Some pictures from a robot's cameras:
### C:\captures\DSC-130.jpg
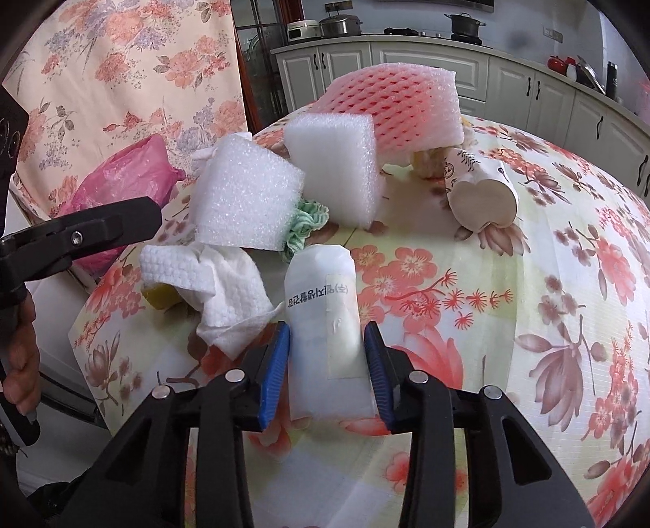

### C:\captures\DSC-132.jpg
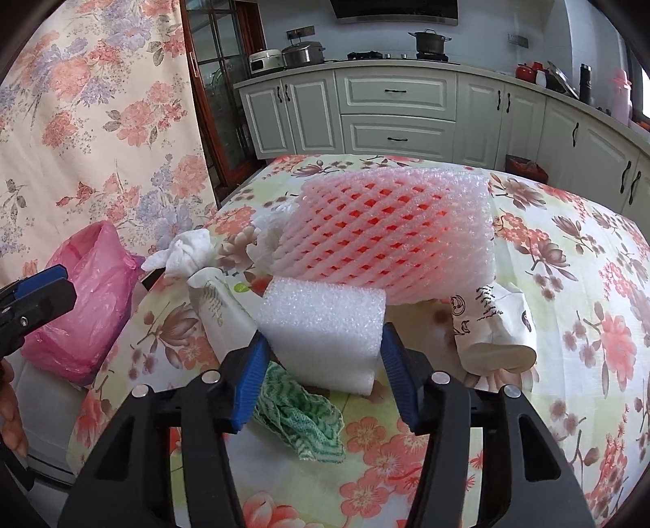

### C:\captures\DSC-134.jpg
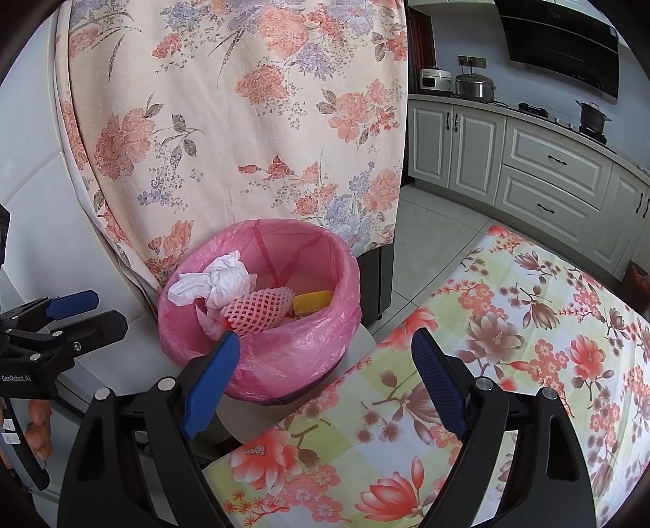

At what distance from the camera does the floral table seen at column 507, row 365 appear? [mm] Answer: Maybe 213 mm.
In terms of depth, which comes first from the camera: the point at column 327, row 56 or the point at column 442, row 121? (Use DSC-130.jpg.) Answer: Looks like the point at column 442, row 121.
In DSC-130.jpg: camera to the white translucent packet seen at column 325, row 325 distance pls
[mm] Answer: About 113 mm from the camera.
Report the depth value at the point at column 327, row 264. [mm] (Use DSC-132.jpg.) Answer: 116 mm or so.
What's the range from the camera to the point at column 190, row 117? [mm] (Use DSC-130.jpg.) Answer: 499 mm, roughly.
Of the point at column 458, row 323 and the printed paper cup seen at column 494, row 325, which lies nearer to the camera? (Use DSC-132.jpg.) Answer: I'd say the printed paper cup seen at column 494, row 325.
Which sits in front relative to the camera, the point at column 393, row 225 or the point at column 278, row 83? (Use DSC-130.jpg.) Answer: The point at column 393, row 225, it seems.
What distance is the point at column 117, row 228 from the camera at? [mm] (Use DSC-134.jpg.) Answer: Looks like 280 mm.
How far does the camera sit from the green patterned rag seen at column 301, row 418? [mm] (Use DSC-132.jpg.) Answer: It's roughly 110 mm from the lens.
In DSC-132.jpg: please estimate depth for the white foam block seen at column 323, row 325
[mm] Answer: About 99 mm.
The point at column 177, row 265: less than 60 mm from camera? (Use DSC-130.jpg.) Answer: no
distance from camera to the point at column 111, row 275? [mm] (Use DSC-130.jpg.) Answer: Roughly 213 mm from the viewpoint.
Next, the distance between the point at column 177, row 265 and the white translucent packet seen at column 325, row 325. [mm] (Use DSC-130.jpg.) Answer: Roughly 77 mm in a straight line.
